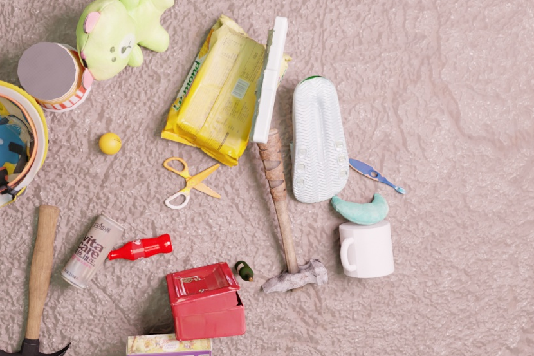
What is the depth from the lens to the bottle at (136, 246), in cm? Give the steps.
Opposite edges: (107, 255), (171, 242)
Physical span parallel to the image plane ≈ 12.0 cm
Apparent span = √((171 − 107)² + (255 − 242)²) = 65 px
Focal length ≈ 590 px
Distance = focal length × physical span ÷ apparent span = 590 × 12.0 ÷ 65 = 108.9 cm
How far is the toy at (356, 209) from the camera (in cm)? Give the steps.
Opposite edges: (333, 208), (388, 204)
Physical span parallel to the image plane ≈ 10.3 cm
Apparent span = √((388 − 333)² + (208 − 204)²) = 55 px
Distance = focal length × physical span ÷ apparent span = 590 × 10.3 ÷ 55 = 110.5 cm
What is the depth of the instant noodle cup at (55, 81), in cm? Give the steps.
Opposite edges: (18, 78), (93, 78)
Physical span parallel to the image plane ≈ 12.9 cm
Apparent span = 93 − 18 = 75 px
Distance = focal length × physical span ÷ apparent span = 590 × 12.9 ÷ 75 = 101.5 cm
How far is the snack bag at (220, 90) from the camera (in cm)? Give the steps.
Opposite edges: (230, 17), (177, 142)
Physical span parallel to the image plane ≈ 24.5 cm
Apparent span = √((230 − 177)² + (142 − 17)²) = 136 px
Distance = focal length × physical span ÷ apparent span = 590 × 24.5 ÷ 136 = 106.3 cm
